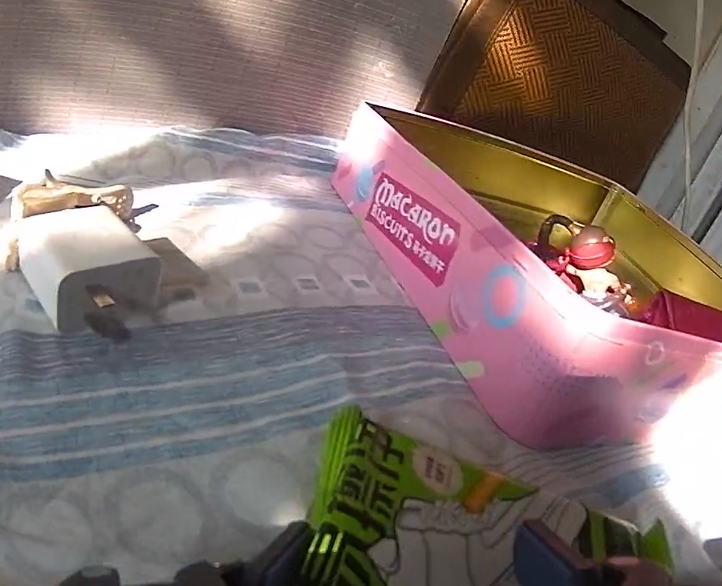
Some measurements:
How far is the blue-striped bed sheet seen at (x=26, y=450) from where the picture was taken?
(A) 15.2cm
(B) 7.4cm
A
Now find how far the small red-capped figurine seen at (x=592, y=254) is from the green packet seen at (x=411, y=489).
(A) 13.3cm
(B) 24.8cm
B
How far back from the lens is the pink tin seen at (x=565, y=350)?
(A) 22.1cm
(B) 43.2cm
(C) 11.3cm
A
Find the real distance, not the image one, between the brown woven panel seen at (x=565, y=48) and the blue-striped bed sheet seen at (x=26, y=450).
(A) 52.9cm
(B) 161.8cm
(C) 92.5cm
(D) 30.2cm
A
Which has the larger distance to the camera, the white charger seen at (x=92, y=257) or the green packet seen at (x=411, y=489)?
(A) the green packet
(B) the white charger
B
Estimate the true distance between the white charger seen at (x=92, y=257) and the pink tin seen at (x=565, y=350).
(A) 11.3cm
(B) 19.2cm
B
